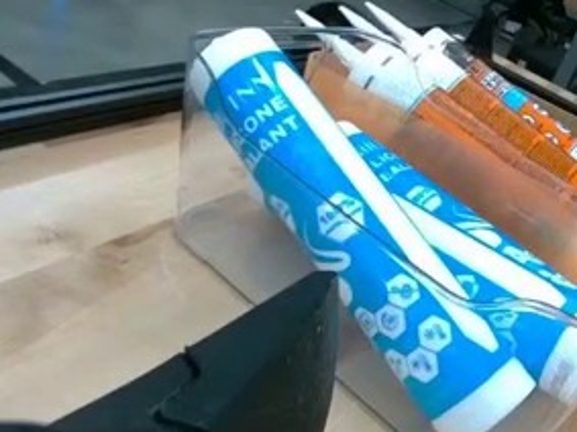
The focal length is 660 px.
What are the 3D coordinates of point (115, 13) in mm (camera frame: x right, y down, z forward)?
(-722, -873, 3000)

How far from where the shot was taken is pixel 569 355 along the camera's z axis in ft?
0.908

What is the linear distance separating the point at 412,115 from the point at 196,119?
6.70 inches

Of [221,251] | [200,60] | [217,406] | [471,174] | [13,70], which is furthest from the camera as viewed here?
[13,70]

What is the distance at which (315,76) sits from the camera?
18.91 inches

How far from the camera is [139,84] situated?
487 mm

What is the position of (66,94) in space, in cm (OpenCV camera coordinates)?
(-13.6, -7.7, 45.0)

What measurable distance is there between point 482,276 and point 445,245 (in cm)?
2.5

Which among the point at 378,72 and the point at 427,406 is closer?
the point at 427,406

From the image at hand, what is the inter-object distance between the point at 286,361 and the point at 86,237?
0.303 metres

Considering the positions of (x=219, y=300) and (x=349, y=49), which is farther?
(x=349, y=49)

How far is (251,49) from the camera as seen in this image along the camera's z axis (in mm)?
332

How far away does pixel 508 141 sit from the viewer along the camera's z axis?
47.5 cm

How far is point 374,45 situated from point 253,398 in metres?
0.453

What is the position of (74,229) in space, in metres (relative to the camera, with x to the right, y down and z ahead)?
(-0.107, 0.006, 0.370)

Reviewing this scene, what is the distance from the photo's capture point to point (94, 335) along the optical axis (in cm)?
31.5

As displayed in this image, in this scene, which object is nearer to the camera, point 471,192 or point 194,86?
point 194,86

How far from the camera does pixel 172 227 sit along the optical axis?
15.40 inches

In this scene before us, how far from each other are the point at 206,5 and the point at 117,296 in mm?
3258

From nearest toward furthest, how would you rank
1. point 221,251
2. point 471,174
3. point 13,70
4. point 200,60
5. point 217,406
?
1. point 217,406
2. point 200,60
3. point 221,251
4. point 471,174
5. point 13,70

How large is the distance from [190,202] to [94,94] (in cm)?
12.2

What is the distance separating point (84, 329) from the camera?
0.316 meters

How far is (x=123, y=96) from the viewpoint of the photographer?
0.467 metres
